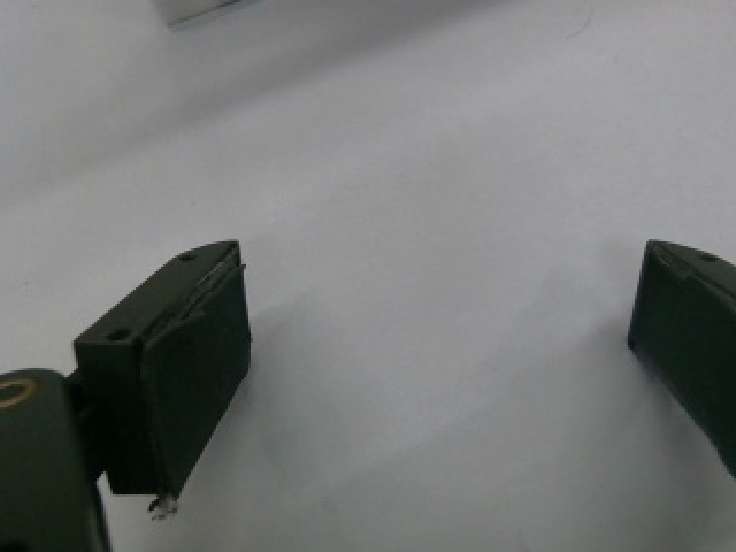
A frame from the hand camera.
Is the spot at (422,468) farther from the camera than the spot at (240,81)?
no

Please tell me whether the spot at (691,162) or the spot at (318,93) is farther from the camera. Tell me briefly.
That would be the spot at (318,93).

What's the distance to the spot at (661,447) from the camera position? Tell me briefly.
The spot at (661,447) sits about 9.4cm away.

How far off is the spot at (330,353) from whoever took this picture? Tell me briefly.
I'd say 11.0cm.

